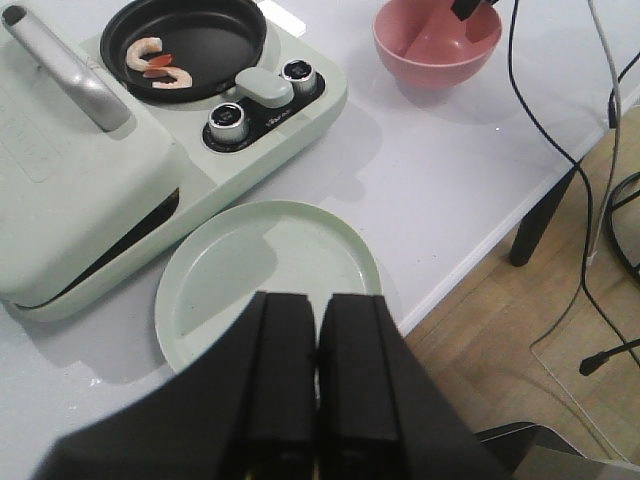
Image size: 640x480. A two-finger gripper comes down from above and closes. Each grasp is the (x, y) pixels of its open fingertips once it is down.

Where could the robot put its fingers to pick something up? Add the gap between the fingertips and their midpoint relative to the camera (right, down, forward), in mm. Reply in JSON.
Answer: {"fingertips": [[232, 125], [294, 83]], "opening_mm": 73, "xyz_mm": [-50, -102, 441]}

